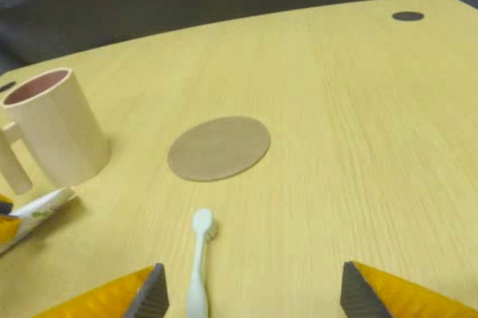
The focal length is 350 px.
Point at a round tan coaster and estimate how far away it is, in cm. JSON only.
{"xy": [220, 146], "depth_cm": 29.8}
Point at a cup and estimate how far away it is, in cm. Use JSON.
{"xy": [54, 124], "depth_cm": 25.4}
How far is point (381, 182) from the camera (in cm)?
22.5
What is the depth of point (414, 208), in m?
0.197
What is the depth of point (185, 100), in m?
0.393
